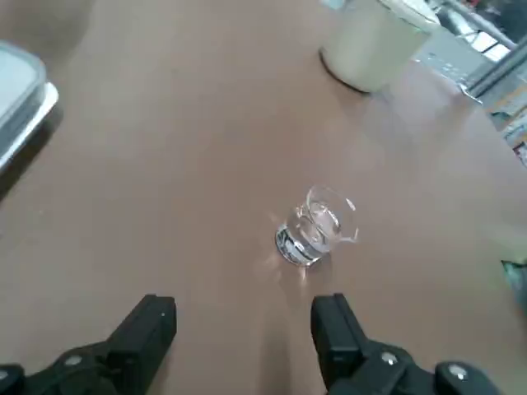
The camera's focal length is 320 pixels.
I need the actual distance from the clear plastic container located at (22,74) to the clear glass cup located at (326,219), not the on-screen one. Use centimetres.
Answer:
25.1
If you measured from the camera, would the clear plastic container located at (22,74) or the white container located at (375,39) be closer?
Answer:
clear plastic container
